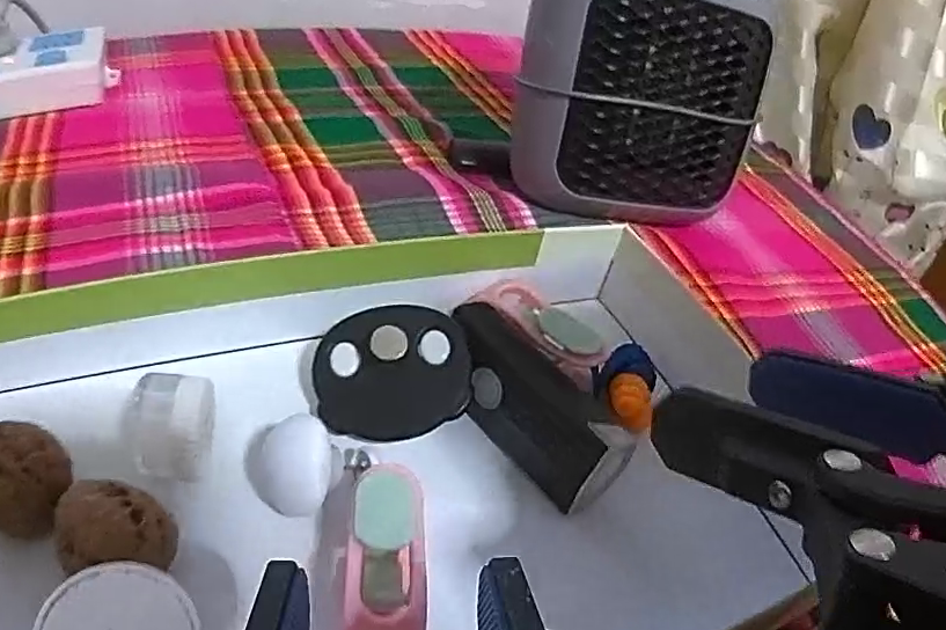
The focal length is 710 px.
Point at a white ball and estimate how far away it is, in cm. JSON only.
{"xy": [291, 463], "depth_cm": 17.2}
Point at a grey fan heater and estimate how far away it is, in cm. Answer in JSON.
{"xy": [645, 74], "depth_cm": 25.9}
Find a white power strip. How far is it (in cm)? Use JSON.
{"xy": [20, 87], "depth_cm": 32.2}
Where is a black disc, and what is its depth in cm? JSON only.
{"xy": [391, 372], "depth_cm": 20.3}
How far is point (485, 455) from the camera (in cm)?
20.8
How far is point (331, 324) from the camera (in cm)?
22.7
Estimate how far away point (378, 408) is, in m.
0.200
